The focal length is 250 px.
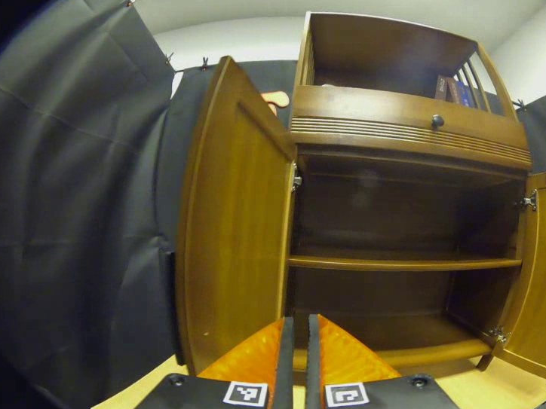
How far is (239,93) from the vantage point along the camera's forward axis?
0.651ft

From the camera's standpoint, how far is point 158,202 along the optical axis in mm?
956

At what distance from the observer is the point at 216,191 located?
7.41 inches

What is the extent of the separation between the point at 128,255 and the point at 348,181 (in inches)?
33.71

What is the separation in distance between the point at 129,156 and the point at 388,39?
41.80 inches

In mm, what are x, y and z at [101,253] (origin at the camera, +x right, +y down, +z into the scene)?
(-617, 188, 682)

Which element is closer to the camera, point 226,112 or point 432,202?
point 226,112

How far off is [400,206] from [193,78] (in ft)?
3.995

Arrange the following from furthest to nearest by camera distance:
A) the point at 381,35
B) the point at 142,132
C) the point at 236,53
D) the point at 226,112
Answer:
the point at 236,53 > the point at 142,132 > the point at 381,35 > the point at 226,112

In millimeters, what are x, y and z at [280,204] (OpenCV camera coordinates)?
(12, 0, 373)

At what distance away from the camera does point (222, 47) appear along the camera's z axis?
1.169 metres

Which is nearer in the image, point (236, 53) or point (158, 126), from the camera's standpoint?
point (158, 126)

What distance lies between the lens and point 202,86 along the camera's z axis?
1.079m

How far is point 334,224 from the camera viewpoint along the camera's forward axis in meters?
0.726

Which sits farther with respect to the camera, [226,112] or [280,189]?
[280,189]

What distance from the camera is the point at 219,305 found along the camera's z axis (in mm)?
192

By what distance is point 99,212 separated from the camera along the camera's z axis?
2.216 ft

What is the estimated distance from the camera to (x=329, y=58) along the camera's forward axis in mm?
747

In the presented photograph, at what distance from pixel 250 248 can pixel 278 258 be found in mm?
123

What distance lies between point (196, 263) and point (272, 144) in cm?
21.0

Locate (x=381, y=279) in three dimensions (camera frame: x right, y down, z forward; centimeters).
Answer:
(35.1, 28.2, 69.5)

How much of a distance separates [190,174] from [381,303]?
79.4cm

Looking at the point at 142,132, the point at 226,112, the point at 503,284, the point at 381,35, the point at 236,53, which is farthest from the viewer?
the point at 236,53
